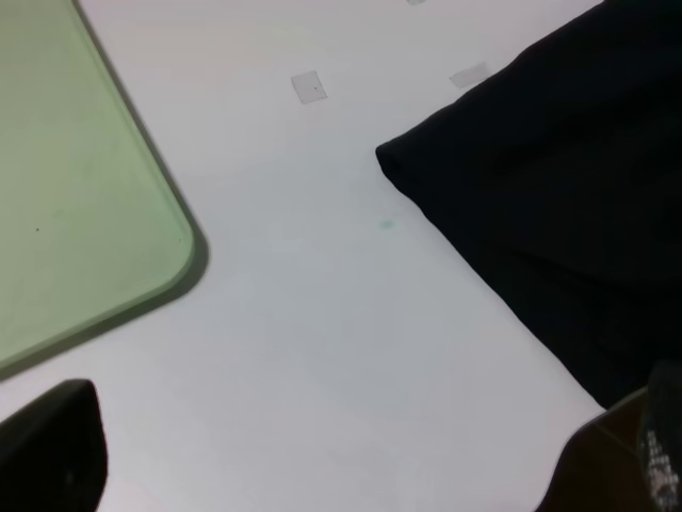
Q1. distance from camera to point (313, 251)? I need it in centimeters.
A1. 41.7 cm.

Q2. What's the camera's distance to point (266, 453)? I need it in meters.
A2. 0.354 m from the camera.

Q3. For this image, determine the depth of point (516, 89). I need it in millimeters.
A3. Its depth is about 461 mm.

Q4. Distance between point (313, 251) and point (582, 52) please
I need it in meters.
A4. That's roughly 0.244 m.

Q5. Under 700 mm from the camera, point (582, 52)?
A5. yes

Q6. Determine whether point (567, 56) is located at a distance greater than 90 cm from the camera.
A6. no

